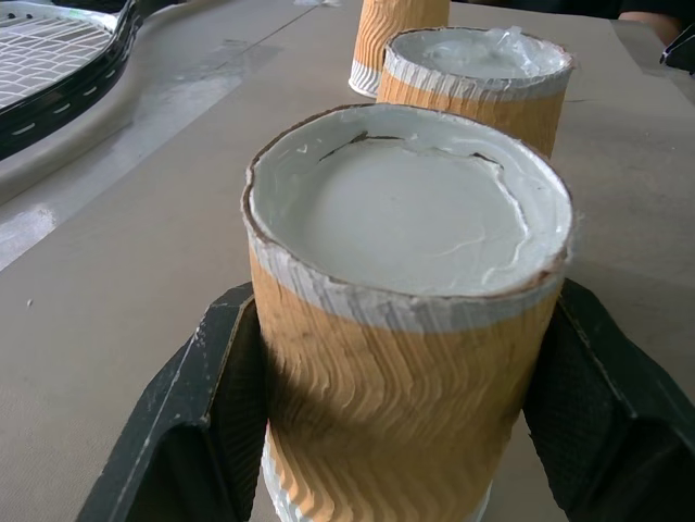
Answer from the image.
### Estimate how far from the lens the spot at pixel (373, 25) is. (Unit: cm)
24.6

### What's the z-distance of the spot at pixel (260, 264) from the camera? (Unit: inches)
2.5

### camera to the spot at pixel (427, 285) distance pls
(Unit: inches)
2.4

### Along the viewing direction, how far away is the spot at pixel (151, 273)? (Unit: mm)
152

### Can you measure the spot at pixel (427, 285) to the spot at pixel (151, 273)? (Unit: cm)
12.2

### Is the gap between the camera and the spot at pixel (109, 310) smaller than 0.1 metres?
no

